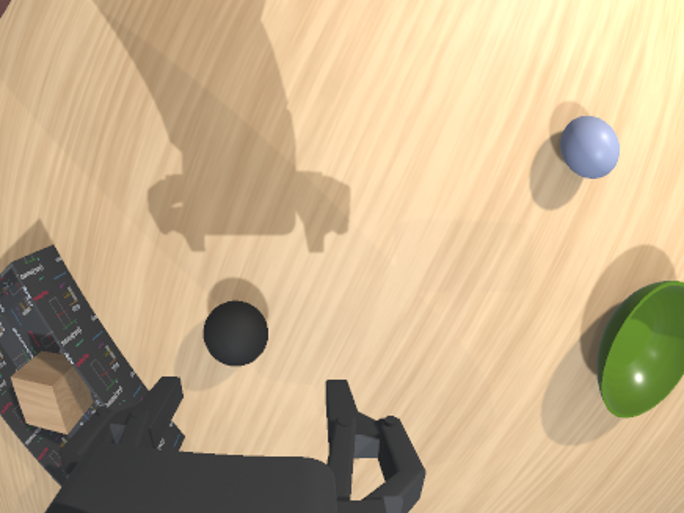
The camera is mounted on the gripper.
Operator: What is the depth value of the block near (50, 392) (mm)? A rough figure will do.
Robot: 201 mm.
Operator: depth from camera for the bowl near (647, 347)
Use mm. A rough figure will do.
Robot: 261 mm.
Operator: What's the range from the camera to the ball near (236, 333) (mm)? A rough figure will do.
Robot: 205 mm.
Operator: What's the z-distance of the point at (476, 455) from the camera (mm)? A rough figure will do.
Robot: 282 mm.
